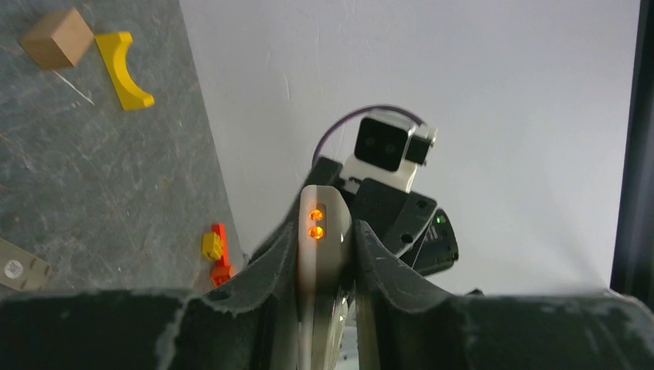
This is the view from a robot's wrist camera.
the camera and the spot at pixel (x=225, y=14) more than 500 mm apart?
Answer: Yes.
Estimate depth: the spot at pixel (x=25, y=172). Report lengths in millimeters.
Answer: 228 mm.
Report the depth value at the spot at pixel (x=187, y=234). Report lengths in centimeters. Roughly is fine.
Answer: 47 cm.
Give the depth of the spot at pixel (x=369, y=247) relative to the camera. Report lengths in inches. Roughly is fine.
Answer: 4 in.
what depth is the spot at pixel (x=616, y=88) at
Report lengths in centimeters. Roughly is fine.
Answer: 73 cm.
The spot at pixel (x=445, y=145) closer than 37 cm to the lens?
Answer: No.
